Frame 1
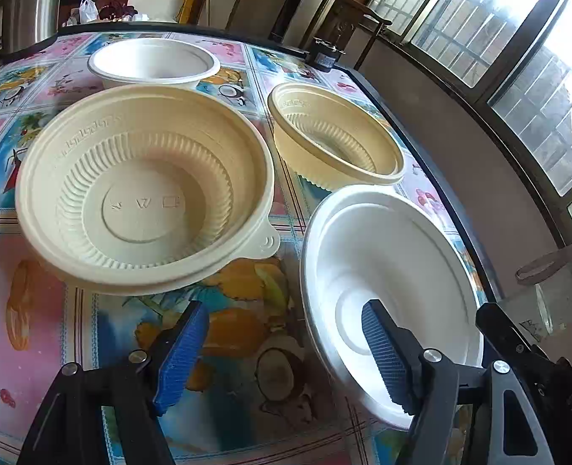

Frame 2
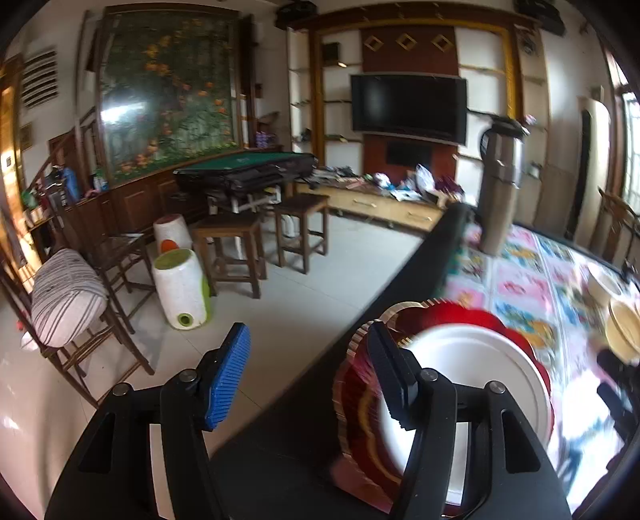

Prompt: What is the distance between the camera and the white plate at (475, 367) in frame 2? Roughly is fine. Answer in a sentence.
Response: The image puts the white plate at (475, 367) in frame 2 at a depth of 15cm.

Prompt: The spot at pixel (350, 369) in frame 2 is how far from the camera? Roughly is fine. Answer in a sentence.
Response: The camera is separated from the spot at pixel (350, 369) in frame 2 by 16cm.

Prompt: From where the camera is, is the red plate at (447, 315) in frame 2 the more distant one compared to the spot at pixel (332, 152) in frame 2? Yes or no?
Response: No

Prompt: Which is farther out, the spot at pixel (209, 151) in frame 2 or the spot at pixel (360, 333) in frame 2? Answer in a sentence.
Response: Of the two, the spot at pixel (209, 151) in frame 2 and the spot at pixel (360, 333) in frame 2, the farther is the spot at pixel (209, 151) in frame 2.

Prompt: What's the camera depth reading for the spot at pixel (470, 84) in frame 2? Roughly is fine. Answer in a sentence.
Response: The camera is separated from the spot at pixel (470, 84) in frame 2 by 146cm.

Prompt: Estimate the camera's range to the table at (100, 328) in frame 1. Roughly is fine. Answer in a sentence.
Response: Looking through the camera, the table at (100, 328) in frame 1 is about 10cm away.

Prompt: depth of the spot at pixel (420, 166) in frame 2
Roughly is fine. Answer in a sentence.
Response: The z-distance from the camera to the spot at pixel (420, 166) in frame 2 is 214cm.

